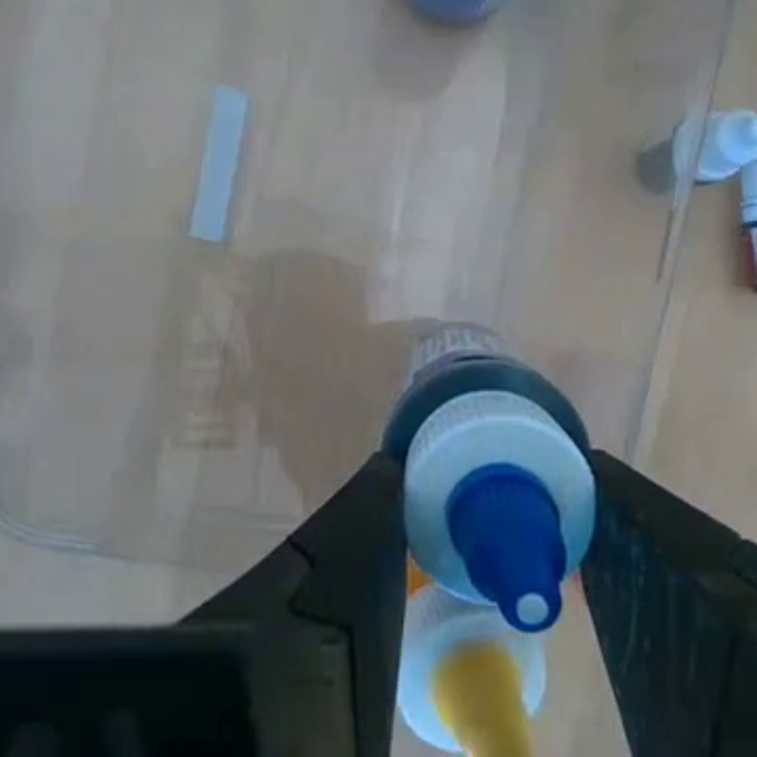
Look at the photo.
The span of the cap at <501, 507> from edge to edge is 1.2 centimetres.
